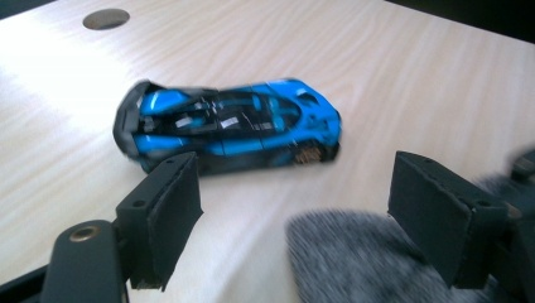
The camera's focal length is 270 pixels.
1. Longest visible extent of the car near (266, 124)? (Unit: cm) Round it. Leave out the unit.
15
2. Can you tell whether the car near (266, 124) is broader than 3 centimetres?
Yes
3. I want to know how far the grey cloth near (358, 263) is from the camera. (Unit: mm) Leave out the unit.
147
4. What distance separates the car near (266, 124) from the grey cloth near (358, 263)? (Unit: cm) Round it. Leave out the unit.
10
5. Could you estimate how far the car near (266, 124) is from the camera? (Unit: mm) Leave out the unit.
181
